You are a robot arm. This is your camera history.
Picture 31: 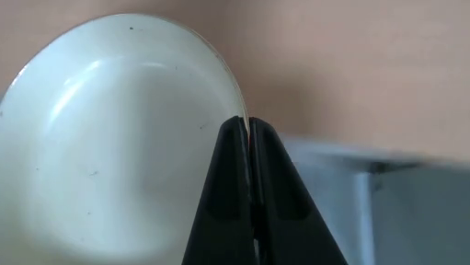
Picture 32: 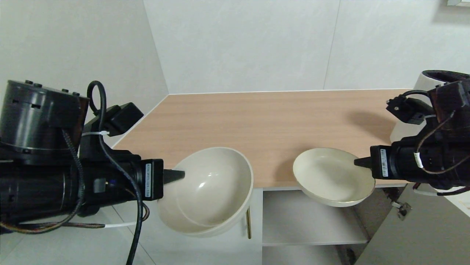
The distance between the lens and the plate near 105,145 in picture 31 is 16.9 centimeters.
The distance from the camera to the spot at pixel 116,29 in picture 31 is 16.1 centimeters.
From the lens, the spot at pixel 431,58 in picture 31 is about 18.1 centimeters away.
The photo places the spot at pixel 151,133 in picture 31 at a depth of 16.4 centimeters.
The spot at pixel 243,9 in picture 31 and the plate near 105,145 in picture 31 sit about 12.5 centimeters from each other.
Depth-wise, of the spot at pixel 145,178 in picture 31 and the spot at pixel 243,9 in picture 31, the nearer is the spot at pixel 145,178 in picture 31.
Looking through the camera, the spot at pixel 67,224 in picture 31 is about 16.4 centimeters away.
